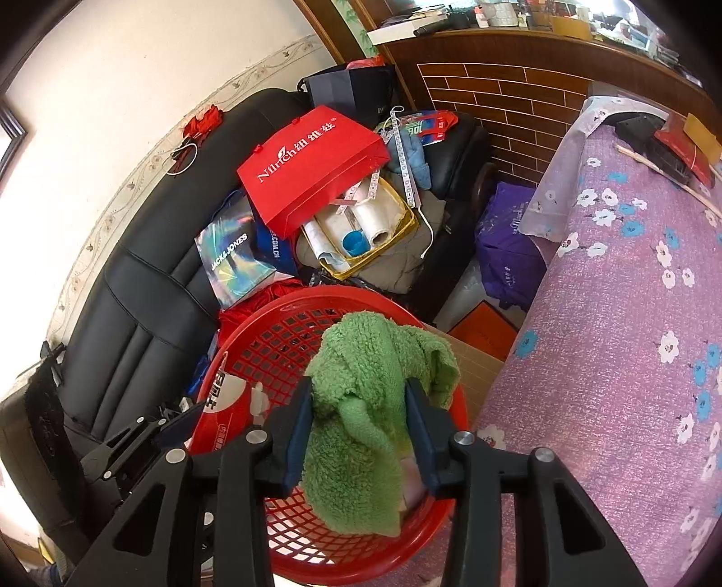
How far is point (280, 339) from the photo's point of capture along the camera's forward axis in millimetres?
229

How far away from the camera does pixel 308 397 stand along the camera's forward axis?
0.103 m

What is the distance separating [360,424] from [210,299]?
0.878 meters

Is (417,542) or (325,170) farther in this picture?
(325,170)

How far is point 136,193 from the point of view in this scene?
2.445 feet

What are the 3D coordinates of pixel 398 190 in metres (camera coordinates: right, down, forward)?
(0.107, -0.308, 0.646)

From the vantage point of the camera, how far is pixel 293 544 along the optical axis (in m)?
0.148

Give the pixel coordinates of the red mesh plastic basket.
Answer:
[253,343]

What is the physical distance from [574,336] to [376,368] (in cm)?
13.3

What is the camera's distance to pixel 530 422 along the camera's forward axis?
0.127 meters

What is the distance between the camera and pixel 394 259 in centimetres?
60.2

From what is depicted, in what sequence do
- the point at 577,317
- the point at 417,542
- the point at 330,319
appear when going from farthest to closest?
the point at 330,319
the point at 577,317
the point at 417,542

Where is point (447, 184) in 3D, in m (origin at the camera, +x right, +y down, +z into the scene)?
(0.248, -0.350, 0.669)

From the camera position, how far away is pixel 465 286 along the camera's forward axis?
0.967m

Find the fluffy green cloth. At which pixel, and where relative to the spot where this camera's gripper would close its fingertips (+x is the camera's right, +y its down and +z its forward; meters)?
(361,407), offset (0.001, -0.001, -0.029)

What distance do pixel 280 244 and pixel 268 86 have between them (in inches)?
32.42

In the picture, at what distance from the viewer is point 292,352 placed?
0.239m

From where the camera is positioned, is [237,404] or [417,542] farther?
[237,404]

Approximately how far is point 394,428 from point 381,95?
102.7 cm
